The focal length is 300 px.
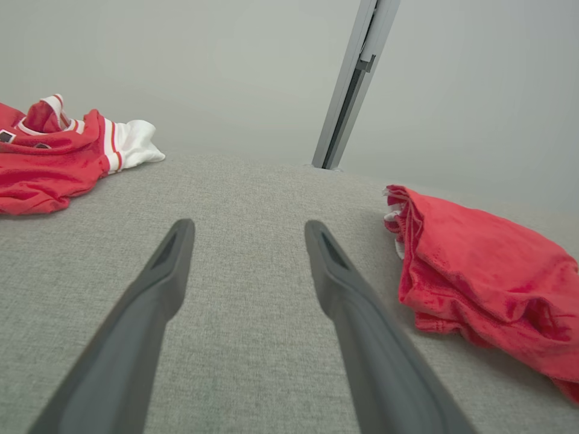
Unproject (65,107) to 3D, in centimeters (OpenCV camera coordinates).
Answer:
(-50.0, -24.6, 59.8)

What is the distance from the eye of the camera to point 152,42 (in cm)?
55.0

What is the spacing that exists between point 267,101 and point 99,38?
361 millimetres

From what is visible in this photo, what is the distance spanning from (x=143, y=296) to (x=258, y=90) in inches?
24.82

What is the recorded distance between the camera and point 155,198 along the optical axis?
0.270 m

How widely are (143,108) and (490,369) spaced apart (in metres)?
0.707

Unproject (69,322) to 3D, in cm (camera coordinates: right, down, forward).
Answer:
(-12.9, 6.2, 16.1)

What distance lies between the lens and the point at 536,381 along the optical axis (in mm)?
207

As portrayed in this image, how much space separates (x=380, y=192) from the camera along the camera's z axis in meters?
0.389

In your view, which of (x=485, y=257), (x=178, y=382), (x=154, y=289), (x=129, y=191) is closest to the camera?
(x=154, y=289)

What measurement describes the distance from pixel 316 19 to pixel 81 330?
63.1 centimetres

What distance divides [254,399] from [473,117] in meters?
0.788

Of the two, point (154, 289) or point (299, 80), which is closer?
point (154, 289)

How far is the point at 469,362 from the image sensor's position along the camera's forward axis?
0.678 feet

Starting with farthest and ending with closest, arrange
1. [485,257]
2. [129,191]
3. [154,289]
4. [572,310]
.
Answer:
[129,191], [485,257], [572,310], [154,289]

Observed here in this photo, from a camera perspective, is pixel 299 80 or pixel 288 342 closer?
pixel 288 342

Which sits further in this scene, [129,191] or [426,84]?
[426,84]

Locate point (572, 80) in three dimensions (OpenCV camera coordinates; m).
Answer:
(0.640, -0.309, 0.683)

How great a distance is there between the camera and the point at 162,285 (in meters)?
0.074

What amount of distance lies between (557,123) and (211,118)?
2.714 feet

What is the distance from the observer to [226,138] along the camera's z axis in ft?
2.231

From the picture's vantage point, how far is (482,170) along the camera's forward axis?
31.48 inches

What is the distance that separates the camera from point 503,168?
80.3 centimetres
